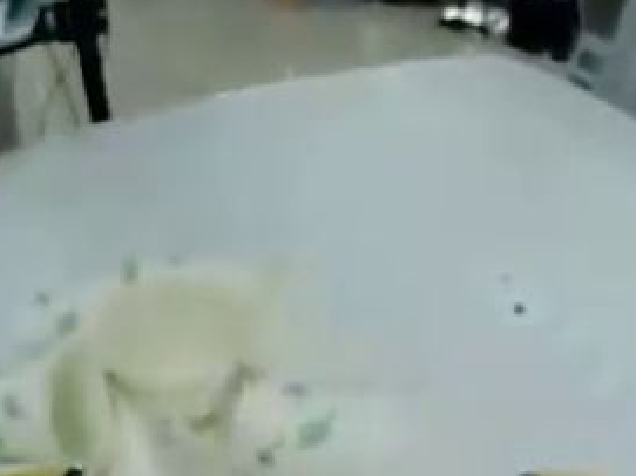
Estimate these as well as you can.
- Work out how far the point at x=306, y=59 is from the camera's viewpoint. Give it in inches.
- ~132.4 in
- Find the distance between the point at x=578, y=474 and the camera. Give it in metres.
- ~0.245 m
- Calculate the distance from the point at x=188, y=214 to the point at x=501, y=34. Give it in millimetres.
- ~4564 mm
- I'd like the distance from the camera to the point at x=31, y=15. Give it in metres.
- ~0.510 m
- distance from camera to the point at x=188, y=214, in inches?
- ~17.2 in
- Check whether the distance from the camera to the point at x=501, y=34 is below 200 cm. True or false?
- False
